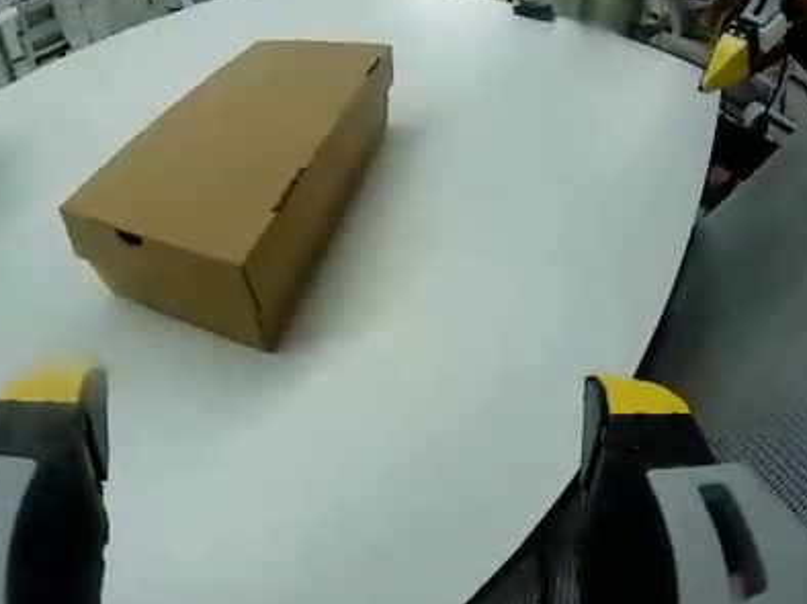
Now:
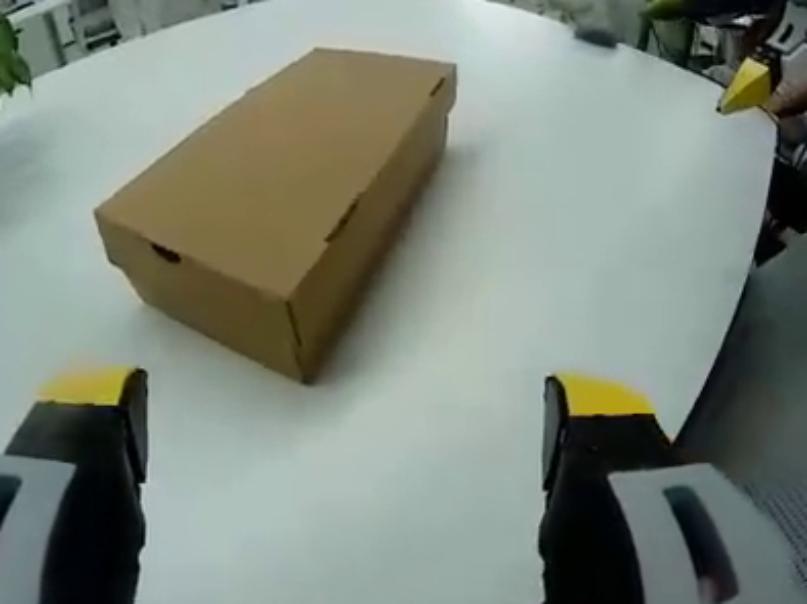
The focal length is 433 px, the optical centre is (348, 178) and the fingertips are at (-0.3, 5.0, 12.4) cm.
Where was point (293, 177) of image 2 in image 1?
[241, 159]
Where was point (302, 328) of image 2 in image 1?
[260, 294]
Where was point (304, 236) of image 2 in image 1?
[253, 210]
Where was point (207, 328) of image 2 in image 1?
[172, 309]
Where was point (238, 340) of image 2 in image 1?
[201, 318]
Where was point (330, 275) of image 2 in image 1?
[282, 244]
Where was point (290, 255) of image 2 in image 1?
[242, 226]
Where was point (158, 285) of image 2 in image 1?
[124, 273]
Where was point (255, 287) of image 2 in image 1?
[211, 257]
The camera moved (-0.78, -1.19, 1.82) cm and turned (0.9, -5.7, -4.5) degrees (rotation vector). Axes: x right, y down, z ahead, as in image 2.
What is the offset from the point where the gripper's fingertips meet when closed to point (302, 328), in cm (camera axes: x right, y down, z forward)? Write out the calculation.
Same point in image 1: (260, 294)
Lens distortion: too large to triangulate
Estimated depth ~ 20.7 cm
Right of the camera ~ -2.3 cm
Down from the camera ~ 7.5 cm
From the fingertips = (right, down, depth) - fingertips = (-2.3, 7.5, 20.7) - (-0.3, 5.0, 12.4) = (-2.0, 2.5, 8.3) cm
Between the fingers? no
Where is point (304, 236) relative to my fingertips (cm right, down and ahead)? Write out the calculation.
Same point in image 1: (253, 210)
Lens distortion: small
With the camera's turn undone = (253, 210) rotated by (-0.9, 5.7, 4.5) degrees = (295, 210)
Parallax in y = 210 - 236 = -26 px
Pixels from centre = 210 - 178 = 32 px
Depth = (focal length * move down - pixels from centre * move ahead) / parallax = (433 * (-1.19) - 32 * 1.82) / (-26) = (-515.27 - 58.24) / (-26) = -573.51 / (-26) = 22.1 cm
Right of the camera = (x - centre x) * depth / focal length = (304 - 348) * 22.1 / 433 = -2.2 cm
Down from the camera = (y - centre y) * depth / focal length = (236 - 178) * 22.1 / 433 = 3.0 cm
From the fingertips = (right, down, depth) - fingertips = (-2.2, 3.0, 22.1) - (-0.3, 5.0, 12.4) = (-1.9, -2.0, 9.7) cm
Between the fingers? no
